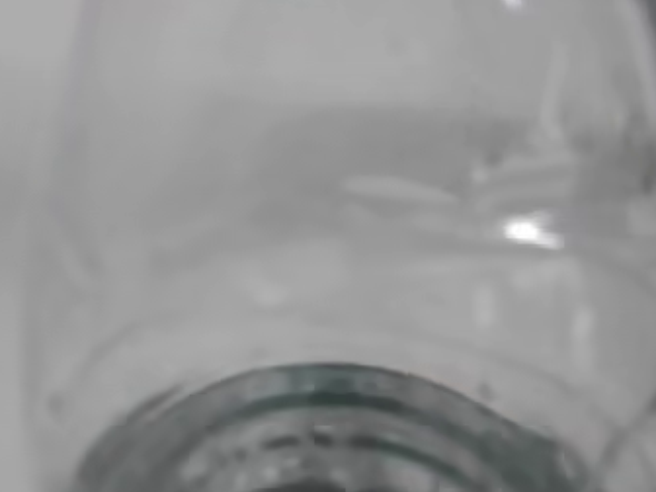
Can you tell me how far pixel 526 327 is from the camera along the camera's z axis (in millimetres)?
308

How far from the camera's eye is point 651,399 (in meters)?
0.276

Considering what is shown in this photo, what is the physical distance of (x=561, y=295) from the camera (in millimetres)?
326

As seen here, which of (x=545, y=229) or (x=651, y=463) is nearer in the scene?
(x=651, y=463)

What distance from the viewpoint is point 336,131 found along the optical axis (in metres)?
0.416

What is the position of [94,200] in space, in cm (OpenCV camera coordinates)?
(-8.3, -1.6, 34.2)

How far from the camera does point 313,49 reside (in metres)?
0.481

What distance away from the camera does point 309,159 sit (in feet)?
1.283

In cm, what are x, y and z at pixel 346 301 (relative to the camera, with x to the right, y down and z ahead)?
(0.6, 1.8, 31.0)

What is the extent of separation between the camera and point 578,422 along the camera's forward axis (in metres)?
0.266

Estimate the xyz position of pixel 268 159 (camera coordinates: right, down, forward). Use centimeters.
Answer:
(-2.4, -3.5, 38.6)

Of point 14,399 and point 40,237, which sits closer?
point 14,399

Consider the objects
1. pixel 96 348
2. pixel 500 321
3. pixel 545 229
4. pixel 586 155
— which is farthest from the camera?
pixel 586 155

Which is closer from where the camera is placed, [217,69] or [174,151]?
[174,151]

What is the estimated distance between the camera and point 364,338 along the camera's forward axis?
292 mm

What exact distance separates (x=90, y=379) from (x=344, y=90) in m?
0.231

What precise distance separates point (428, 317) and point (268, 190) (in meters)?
0.091

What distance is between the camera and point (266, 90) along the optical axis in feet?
1.433

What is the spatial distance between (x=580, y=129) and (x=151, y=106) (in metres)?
0.194

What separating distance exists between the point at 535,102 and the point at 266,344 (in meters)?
0.241

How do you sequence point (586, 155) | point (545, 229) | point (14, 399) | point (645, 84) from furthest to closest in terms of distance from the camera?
point (645, 84) > point (586, 155) > point (545, 229) > point (14, 399)

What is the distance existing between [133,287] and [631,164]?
22.9 centimetres

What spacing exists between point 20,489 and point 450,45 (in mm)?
362
